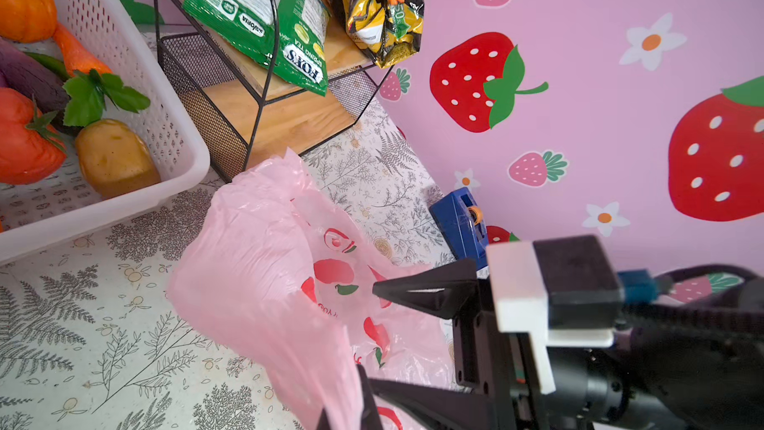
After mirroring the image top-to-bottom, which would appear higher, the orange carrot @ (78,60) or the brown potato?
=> The brown potato
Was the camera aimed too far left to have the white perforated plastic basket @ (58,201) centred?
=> No
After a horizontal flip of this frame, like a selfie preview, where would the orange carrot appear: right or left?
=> Right
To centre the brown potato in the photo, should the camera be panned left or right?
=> Left
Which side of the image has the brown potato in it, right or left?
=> Left
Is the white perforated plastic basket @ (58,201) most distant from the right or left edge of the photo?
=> Right
